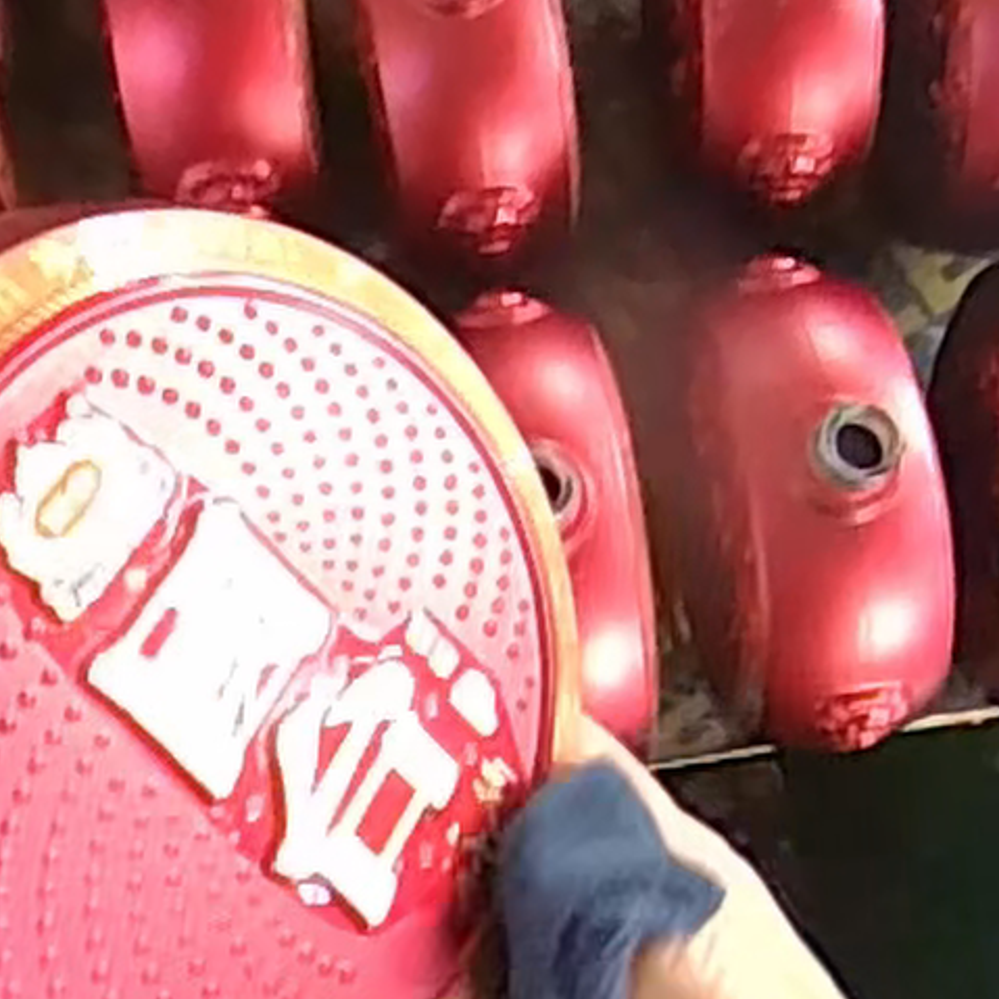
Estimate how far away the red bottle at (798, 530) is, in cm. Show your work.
Opposite edges: (816, 265), (813, 750)
Actual size ~ 13.3 cm
Size in the image = sqrt((816 - 813)**2 + (750 - 265)**2) = 485 px
Focal length ~ 1670 px
Distance = focal length * actual size / size in the image = 1670 * 13.3 / 485 = 45.8 cm
